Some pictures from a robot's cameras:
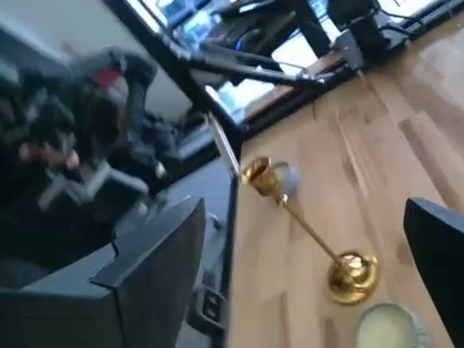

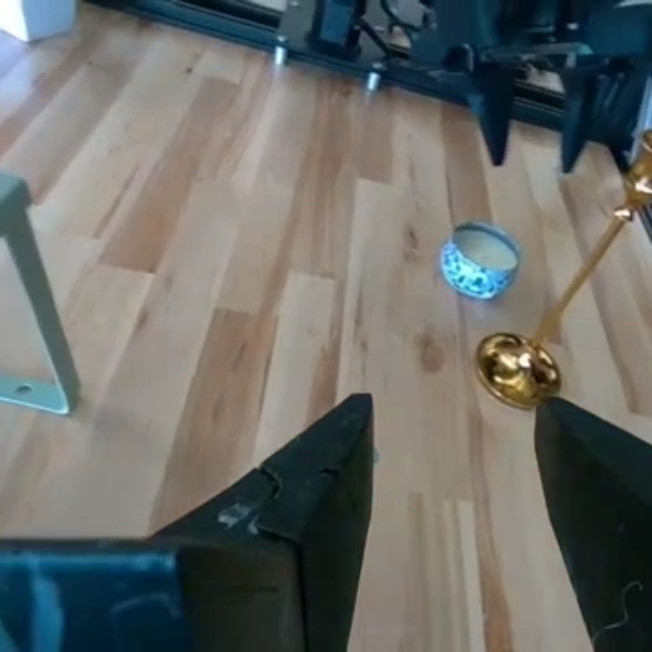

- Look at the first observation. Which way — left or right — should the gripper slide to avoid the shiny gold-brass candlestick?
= left
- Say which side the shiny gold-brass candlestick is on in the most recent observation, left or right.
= right
